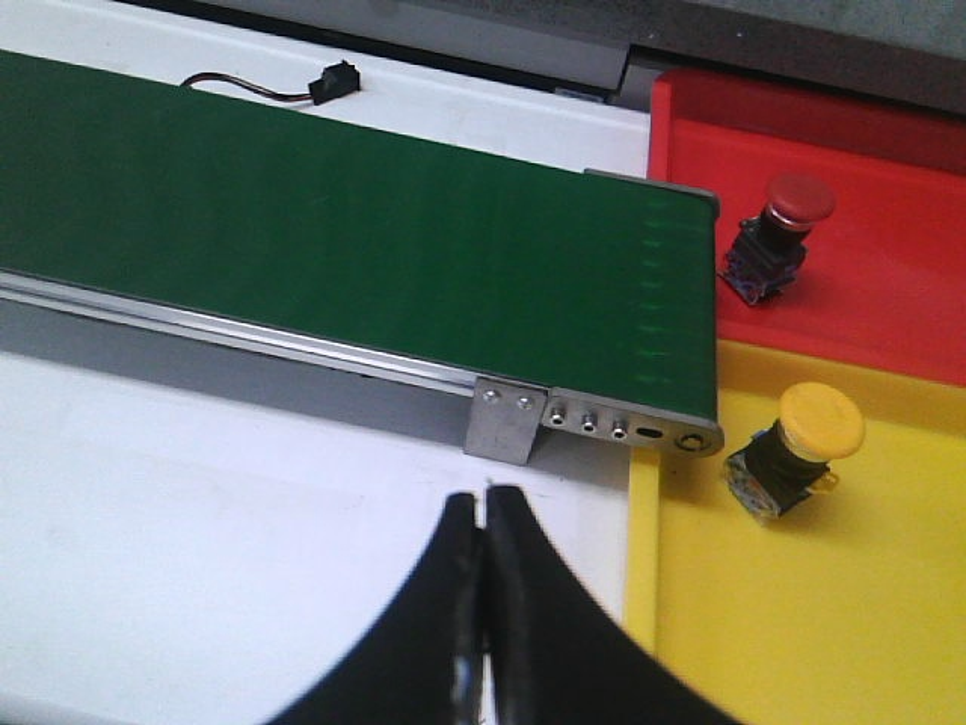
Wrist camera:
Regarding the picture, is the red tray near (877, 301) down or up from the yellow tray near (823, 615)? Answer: up
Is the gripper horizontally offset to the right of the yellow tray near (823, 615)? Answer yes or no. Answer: no
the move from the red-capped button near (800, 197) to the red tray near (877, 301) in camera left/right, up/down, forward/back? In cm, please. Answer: right: 7.6 cm; down: 5.4 cm; forward: 6.4 cm
